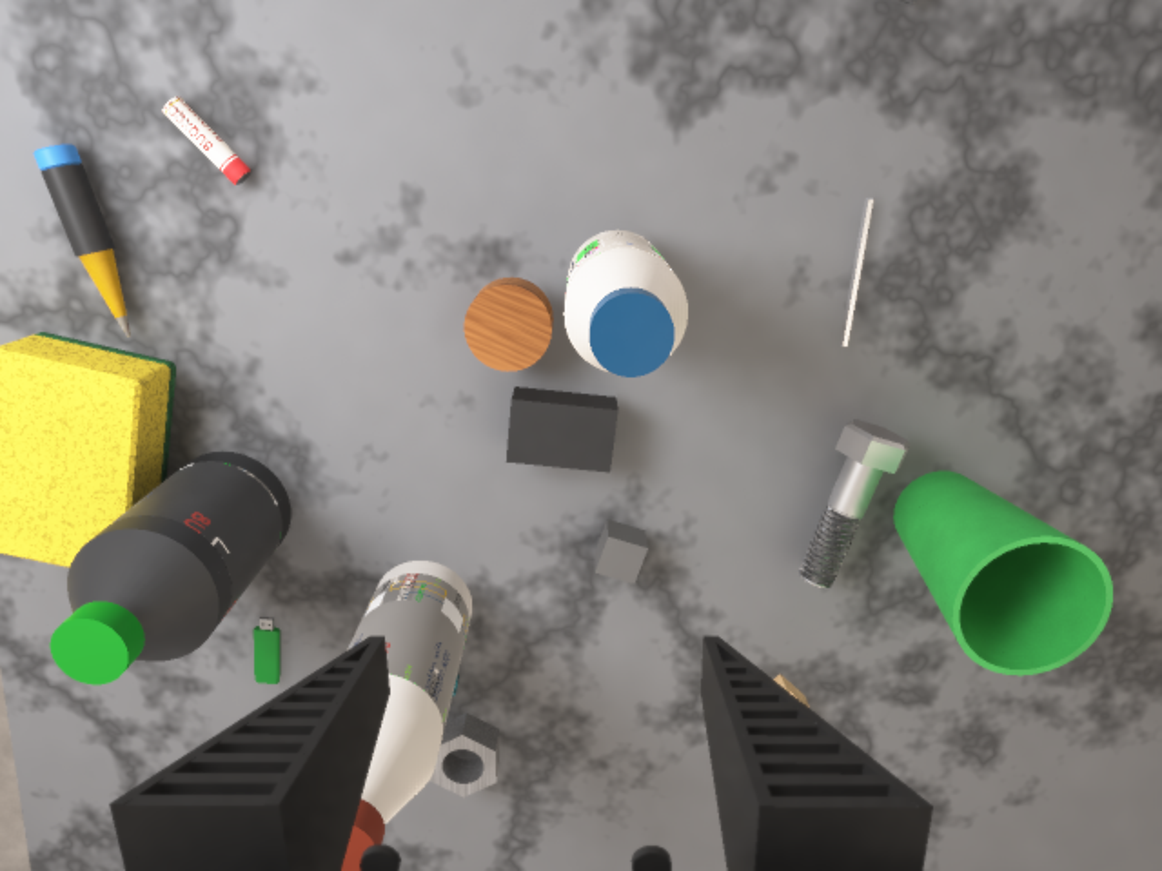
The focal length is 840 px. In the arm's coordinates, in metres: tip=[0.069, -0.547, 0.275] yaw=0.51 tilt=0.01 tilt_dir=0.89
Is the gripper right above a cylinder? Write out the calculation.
Cylinder: pixel (509, 323)
Going straight down, the gripper lands at: (567, 349)
Offset right in the image ≈ -0.027 m
Offset up in the image ≈ 0.017 m
Image right, in the arm's axes = (cos(yaw), sin(yaw)) = (cos(0.51), sin(0.51)) = (0.873, 0.488)
Image up, in the arm's axes = (-sin(yaw), cos(yaw)) = (-0.488, 0.873)
Move = offset right · image right + offset up · image up = -0.027 · (0.873, 0.488) + 0.017 · (-0.488, 0.873) = (-0.032, 0.002) m
Target = tip + move = (0.069, -0.547) + (-0.032, 0.002) = (0.037, -0.545) m
Distance to move = √((-0.032)² + 0.002²) = 0.032 m
Lined up (within 0.02 m)? 0.032 ≥ 0.02, so no
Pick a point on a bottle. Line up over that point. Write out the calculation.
Bottle: pixel (627, 309)
Going straight down, the gripper lands at: (567, 349)
Offset right in the image ≈ 0.024 m
Offset up in the image ≈ 0.044 m
Image right, in the arm's axes = (cos(yaw), sin(yaw)) = (cos(0.51), sin(0.51)) = (0.873, 0.488)
Image up, in the arm's axes = (-sin(yaw), cos(yaw)) = (-0.488, 0.873)
Move = offset right · image right + offset up · image up = 0.024 · (0.873, 0.488) + 0.044 · (-0.488, 0.873) = (-0.001, 0.050) m
Target = tip + move = (0.069, -0.547) + (-0.001, 0.050) = (0.068, -0.497) m
Distance to move = √((-0.001)² + 0.050²) = 0.050 m
Lined up already (within 0.02 m)? 0.050 ≥ 0.02, so no
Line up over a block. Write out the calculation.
Block: pixel (561, 429)
Going straight down, the gripper lands at: (567, 349)
Offset right in the image ≈ -0.003 m
Offset up in the image ≈ -0.035 m
Image right, in the arm's axes = (cos(yaw), sin(yaw)) = (cos(0.51), sin(0.51)) = (0.873, 0.488)
Image up, in the arm's axes = (-sin(yaw), cos(yaw)) = (-0.488, 0.873)
Move = offset right · image right + offset up · image up = -0.003 · (0.873, 0.488) + (-0.035) · (-0.488, 0.873) = (0.014, -0.032) m
Target = tip + move = (0.069, -0.547) + (0.014, -0.032) = (0.083, -0.579) m
Distance to move = √(0.014² + (-0.032)²) = 0.035 m
Lined up already (within 0.02 m)? 0.035 ≥ 0.02, so no
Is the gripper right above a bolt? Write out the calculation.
Bolt: pixel (850, 496)
Going straight down, the gripper lands at: (567, 349)
Offset right in the image ≈ 0.145 m
Offset up in the image ≈ -0.073 m
Image right, in the arm's axes = (cos(yaw), sin(yaw)) = (cos(0.51), sin(0.51)) = (0.873, 0.488)
Image up, in the arm's axes = (-sin(yaw), cos(yaw)) = (-0.488, 0.873)
Move = offset right · image right + offset up · image up = 0.145 · (0.873, 0.488) + (-0.073) · (-0.488, 0.873) = (0.162, 0.007) m
Target = tip + move = (0.069, -0.547) + (0.162, 0.007) = (0.231, -0.540) m
Distance to move = √(0.162² + 0.007²) = 0.162 m
Lined up (within 0.02 m)? 0.162 ≥ 0.02, so no
